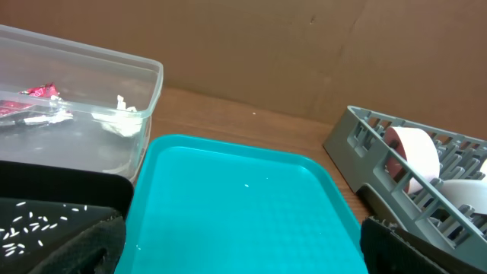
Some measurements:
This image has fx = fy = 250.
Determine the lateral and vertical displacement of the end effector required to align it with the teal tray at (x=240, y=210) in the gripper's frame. 0.004 metres to the left, then 0.156 metres down.
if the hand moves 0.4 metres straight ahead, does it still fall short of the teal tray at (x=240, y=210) Nope.
